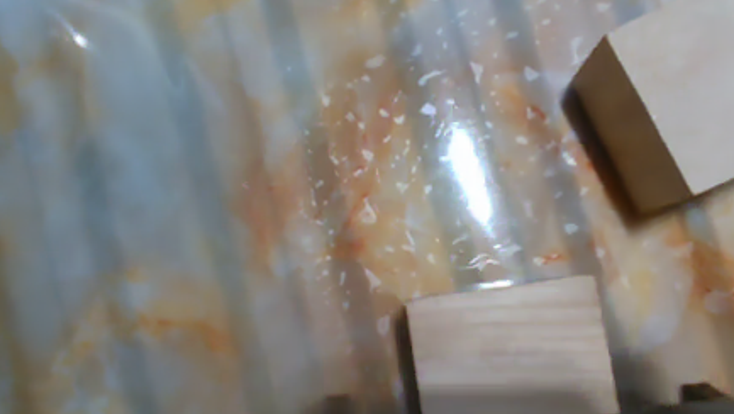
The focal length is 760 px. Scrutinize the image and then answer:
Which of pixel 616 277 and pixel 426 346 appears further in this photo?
pixel 616 277

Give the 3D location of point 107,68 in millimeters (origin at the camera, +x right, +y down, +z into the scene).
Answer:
(-105, -56, 315)

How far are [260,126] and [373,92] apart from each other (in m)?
0.048

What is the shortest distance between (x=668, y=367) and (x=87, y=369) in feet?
0.739

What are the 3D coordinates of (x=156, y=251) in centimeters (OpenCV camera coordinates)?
(-8.3, 1.8, 30.6)

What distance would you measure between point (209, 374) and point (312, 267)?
0.058 meters

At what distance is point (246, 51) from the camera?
31.3 centimetres

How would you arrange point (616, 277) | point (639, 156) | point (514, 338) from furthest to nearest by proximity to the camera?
point (616, 277), point (639, 156), point (514, 338)

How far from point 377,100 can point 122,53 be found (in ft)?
0.345

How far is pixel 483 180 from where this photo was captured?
0.303 m

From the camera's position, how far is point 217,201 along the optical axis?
0.307m

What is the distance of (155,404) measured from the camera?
299 mm

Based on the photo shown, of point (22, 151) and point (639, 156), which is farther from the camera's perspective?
point (22, 151)

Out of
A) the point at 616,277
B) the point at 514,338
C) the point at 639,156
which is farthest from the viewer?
the point at 616,277

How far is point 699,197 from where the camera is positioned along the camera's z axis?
298mm

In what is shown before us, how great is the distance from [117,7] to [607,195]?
0.211m

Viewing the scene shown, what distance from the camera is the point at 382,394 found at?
0.295 meters

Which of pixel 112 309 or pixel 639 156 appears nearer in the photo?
pixel 639 156

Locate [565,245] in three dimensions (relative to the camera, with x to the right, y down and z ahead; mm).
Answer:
(78, 15, 299)

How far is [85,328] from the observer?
30.4cm

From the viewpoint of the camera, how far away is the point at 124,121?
0.312m

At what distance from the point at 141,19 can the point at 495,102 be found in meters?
0.148

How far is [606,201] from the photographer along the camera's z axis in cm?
30.0
